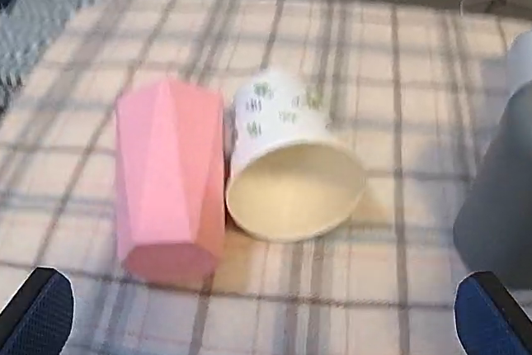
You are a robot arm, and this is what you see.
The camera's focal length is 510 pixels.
If you traced a finger across the picture starting from its left side, would it hit the pink faceted cup near column 168, row 123 after the white printed paper cup near column 297, row 182?
no
Would a robot that believes the pink faceted cup near column 168, row 123 is further left than the white printed paper cup near column 297, row 182 in this view be mistaken?
no
